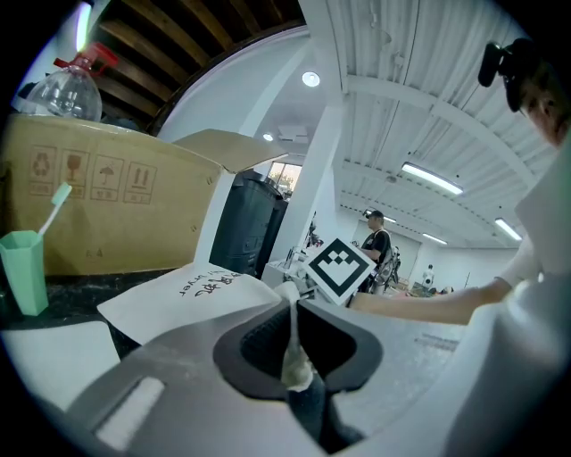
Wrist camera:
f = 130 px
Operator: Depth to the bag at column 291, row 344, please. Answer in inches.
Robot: 4 in
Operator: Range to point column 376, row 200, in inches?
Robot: 150 in
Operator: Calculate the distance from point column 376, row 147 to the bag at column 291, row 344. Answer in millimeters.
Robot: 2831 mm
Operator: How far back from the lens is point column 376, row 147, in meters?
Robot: 1.89 m
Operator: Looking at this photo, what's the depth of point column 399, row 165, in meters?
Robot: 1.97 m
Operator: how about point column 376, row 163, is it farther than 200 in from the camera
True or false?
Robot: false
